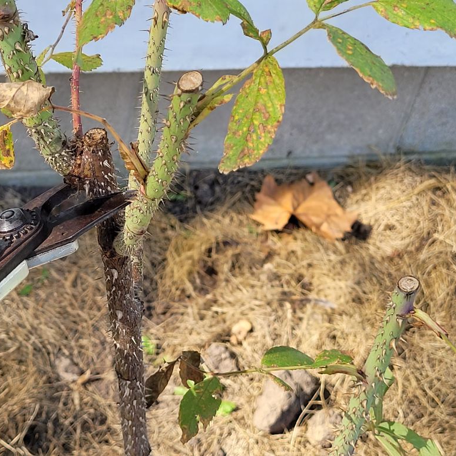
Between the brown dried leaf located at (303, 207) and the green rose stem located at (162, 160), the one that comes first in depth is the green rose stem.
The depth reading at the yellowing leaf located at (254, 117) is 0.327 meters.
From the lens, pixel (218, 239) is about 0.872 meters away.
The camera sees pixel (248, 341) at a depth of 0.780 meters.
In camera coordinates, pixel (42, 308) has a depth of 0.812 meters.
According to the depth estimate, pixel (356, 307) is 0.806 meters from the camera.
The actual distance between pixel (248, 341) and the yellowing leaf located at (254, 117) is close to 0.484 meters.
